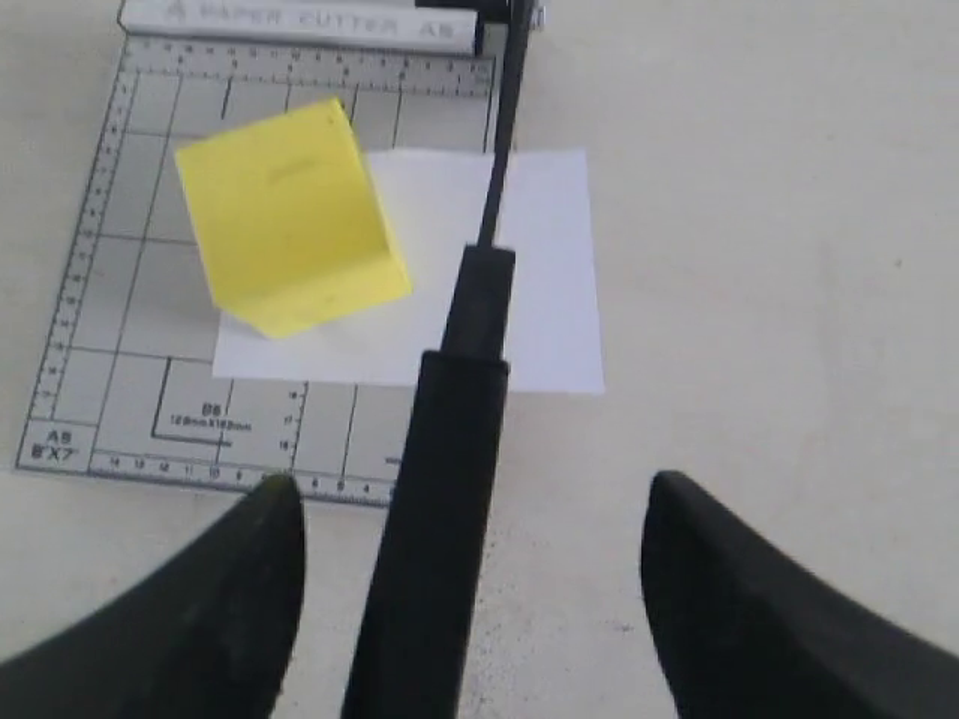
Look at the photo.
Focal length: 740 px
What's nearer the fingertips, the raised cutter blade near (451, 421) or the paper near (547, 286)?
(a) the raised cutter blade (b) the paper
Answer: a
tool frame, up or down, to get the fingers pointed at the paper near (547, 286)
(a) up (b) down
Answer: b
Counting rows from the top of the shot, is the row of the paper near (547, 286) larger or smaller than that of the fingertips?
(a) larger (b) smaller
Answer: b
